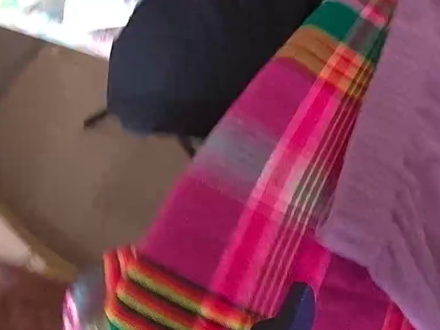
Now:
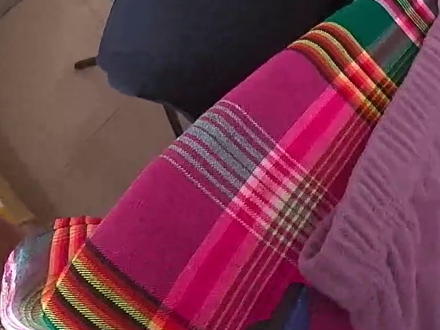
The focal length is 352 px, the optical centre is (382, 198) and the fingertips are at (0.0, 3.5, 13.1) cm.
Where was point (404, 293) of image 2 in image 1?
[415, 246]
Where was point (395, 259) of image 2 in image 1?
[400, 216]
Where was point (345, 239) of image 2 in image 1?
[349, 208]
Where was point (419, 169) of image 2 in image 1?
[407, 136]
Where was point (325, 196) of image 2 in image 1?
[331, 174]
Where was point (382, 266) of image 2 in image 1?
[389, 225]
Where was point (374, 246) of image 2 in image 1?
[378, 209]
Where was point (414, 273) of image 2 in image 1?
[420, 225]
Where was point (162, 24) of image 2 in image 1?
[159, 64]
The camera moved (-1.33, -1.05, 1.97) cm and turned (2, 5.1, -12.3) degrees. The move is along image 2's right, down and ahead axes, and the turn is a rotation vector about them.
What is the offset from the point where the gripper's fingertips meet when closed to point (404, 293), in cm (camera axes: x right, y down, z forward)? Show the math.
Same point in image 1: (415, 246)
Lens distortion: small
Without the rotation = (415, 246) rotated by (-2, -5.1, 12.3) degrees = (372, 261)
Parallax in x = 372 - 404 = -32 px
Pixels from centre = 372 - 382 = -10 px
Depth = (focal length * move right - pixels from centre * move ahead) / parallax = (352 * (-1.33) - (-10) * 1.97) / (-32) = (-468.16 - (-19.7)) / (-32) = -448.46 / (-32) = 14.0 cm
Right of the camera = (x - centre x) * depth / focal length = (404 - 382) * 14.0 / 352 = 0.9 cm
Down from the camera = (y - centre y) * depth / focal length = (293 - 198) * 14.0 / 352 = 3.8 cm
Offset = (right, down, depth) - fingertips = (0.9, 3.8, 14.0) - (0.0, 3.5, 13.1) = (0.9, 0.3, 0.9) cm
Between the fingers? maybe
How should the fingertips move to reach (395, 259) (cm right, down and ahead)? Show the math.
Same point in image 1: (400, 216)
Lens distortion: small
Without the rotation = (400, 216) rotated by (-2, -5.1, 12.3) degrees = (363, 228)
Parallax in x = 363 - 395 = -32 px
Pixels from centre = 363 - 382 = -19 px
Depth = (focal length * move right - pixels from centre * move ahead) / parallax = (352 * (-1.33) - (-19) * 1.97) / (-32) = (-468.16 - (-37.43)) / (-32) = -430.73 / (-32) = 13.5 cm
Right of the camera = (x - centre x) * depth / focal length = (395 - 382) * 13.5 / 352 = 0.5 cm
Down from the camera = (y - centre y) * depth / focal length = (259 - 198) * 13.5 / 352 = 2.3 cm
Offset = (right, down, depth) - fingertips = (0.5, 2.3, 13.5) - (0.0, 3.5, 13.1) = (0.5, -1.2, 0.4) cm
Between the fingers? maybe
